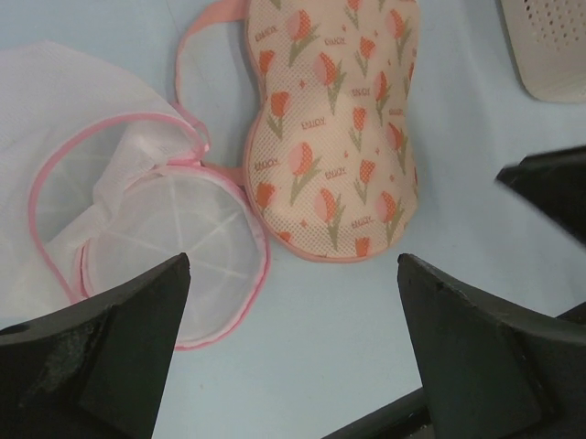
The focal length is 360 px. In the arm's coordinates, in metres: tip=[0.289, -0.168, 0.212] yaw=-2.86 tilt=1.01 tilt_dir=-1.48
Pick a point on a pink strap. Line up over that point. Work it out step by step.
Pink strap: pixel (226, 16)
Where the gripper would land: (235, 262)
Gap right in the picture ≈ -0.012 m
Gap up in the picture ≈ 0.245 m
Picture right, in the arm's axes = (cos(yaw), sin(yaw)) = (cos(-2.86), sin(-2.86)) = (-0.961, -0.278)
Picture up, in the arm's axes = (-sin(yaw), cos(yaw)) = (0.278, -0.961)
Move = gap right × picture right + gap up × picture up = -0.012 × (-0.961, -0.278) + 0.245 × (0.278, -0.961) = (0.080, -0.232) m
New position = tip + move = (0.289, -0.168) + (0.080, -0.232) = (0.369, -0.400) m
Distance to move = √(0.080² + (-0.232)²) = 0.245 m
Lined up to begin with (within 0.02 m)? 0.245 ≥ 0.02, so no
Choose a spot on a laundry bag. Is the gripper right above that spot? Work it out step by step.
Laundry bag: pixel (108, 194)
Where the gripper would land: (235, 262)
Gap right in the picture ≈ -0.101 m
Gap up in the picture ≈ 0.052 m
Picture right, in the arm's axes = (cos(yaw), sin(yaw)) = (cos(-2.86), sin(-2.86)) = (-0.961, -0.278)
Picture up, in the arm's axes = (-sin(yaw), cos(yaw)) = (0.278, -0.961)
Move = gap right × picture right + gap up × picture up = -0.101 × (-0.961, -0.278) + 0.052 × (0.278, -0.961) = (0.112, -0.022) m
New position = tip + move = (0.289, -0.168) + (0.112, -0.022) = (0.401, -0.190) m
Distance to move = √(0.112² + (-0.022)²) = 0.114 m
Lined up (within 0.02 m)? 0.114 ≥ 0.02, so no
